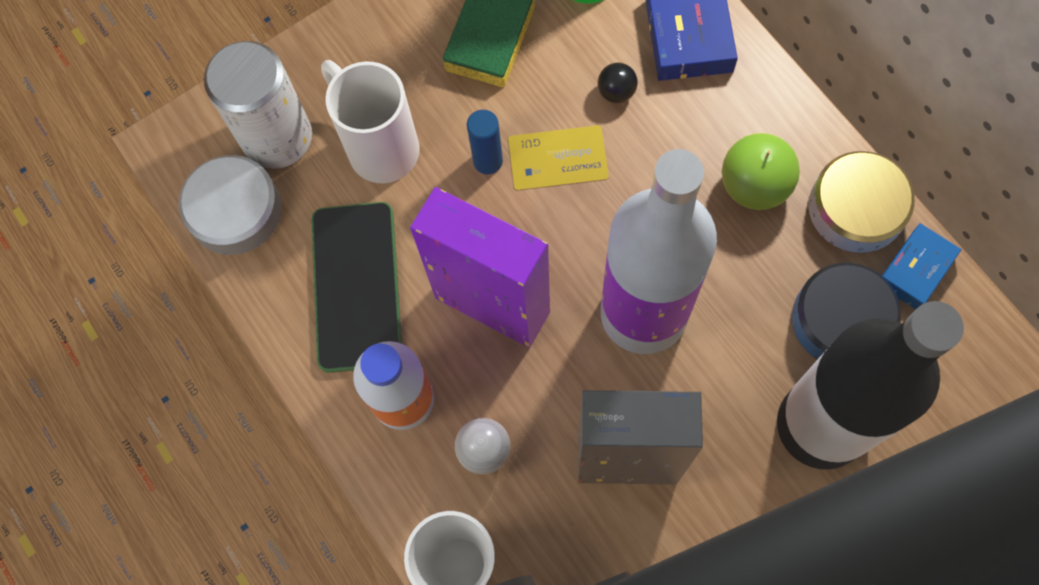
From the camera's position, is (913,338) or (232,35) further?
(232,35)

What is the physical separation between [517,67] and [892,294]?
39.5 cm

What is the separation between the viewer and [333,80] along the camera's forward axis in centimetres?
93.6

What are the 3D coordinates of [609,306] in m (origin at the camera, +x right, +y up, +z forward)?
(0.072, -0.011, 0.898)

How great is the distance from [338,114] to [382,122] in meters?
0.07

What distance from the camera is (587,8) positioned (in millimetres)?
1068

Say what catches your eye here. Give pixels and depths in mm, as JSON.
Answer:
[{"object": "box", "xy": [484, 266], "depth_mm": 808}, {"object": "cup", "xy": [449, 551], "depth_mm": 915}]

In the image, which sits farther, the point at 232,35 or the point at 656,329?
the point at 232,35

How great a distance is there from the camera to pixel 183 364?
171.6 centimetres

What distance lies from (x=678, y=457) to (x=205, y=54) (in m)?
1.35

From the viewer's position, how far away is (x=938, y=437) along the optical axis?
436 millimetres

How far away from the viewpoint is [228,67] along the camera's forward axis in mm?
923

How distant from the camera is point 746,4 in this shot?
50.76 inches

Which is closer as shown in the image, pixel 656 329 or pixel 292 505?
pixel 656 329

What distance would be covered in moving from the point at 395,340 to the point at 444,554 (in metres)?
0.18

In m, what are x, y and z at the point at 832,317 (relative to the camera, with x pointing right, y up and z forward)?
(0.260, -0.021, 0.932)

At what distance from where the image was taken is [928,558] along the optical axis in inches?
15.29

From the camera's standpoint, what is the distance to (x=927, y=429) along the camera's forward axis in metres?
0.94
